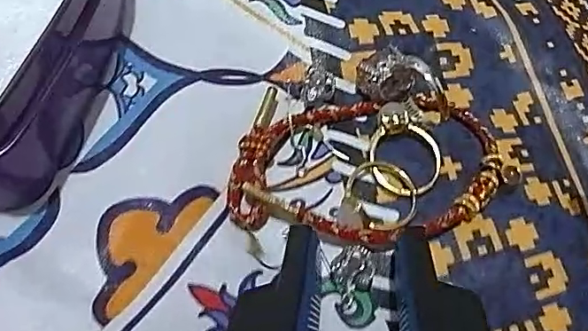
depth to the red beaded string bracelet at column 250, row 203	12 centimeters
